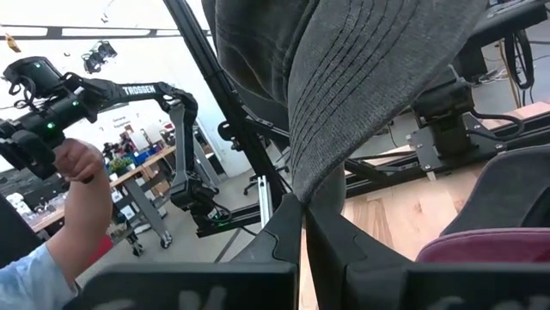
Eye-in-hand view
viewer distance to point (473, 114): 53 centimeters
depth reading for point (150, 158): 357 centimeters
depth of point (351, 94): 10 centimeters
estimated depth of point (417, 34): 9 centimeters
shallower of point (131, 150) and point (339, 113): Point (339, 113)
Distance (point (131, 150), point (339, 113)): 398 centimeters
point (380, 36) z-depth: 9 centimeters
